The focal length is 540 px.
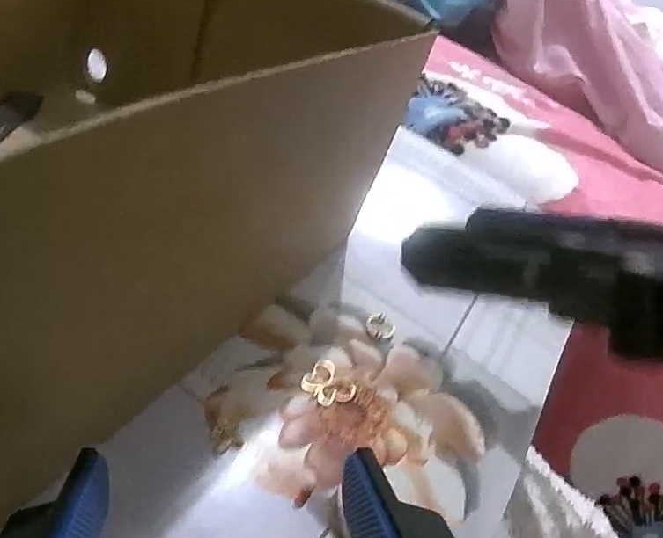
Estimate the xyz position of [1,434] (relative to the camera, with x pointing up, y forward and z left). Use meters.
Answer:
(-0.033, 0.090, 0.066)

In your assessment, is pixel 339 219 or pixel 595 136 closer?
pixel 339 219

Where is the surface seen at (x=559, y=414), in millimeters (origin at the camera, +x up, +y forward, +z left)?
(-99, 361, -170)

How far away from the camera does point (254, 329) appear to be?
0.203 metres

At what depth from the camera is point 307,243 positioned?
209 millimetres

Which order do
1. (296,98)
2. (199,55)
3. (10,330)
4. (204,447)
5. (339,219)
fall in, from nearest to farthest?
(10,330) → (296,98) → (204,447) → (339,219) → (199,55)

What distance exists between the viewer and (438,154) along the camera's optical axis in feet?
1.091

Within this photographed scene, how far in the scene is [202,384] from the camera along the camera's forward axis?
0.578 feet

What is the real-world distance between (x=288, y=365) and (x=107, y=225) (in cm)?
12.0

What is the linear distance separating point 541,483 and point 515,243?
0.117m

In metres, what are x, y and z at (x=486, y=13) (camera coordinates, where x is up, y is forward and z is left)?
(0.327, 0.622, -0.210)

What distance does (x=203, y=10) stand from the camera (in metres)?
0.240

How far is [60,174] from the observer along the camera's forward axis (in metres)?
0.068

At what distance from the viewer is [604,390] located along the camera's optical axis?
343 millimetres

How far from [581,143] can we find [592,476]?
283mm

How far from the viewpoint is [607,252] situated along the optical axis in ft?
0.359

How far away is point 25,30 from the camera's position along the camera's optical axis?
0.253 metres

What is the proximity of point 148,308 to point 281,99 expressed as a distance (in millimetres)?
56

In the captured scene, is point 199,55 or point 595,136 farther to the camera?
point 595,136

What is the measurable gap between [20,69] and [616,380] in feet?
1.412

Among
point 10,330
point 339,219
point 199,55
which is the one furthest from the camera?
point 199,55

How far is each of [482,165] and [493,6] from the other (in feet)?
1.270

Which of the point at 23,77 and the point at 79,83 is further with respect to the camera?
the point at 79,83
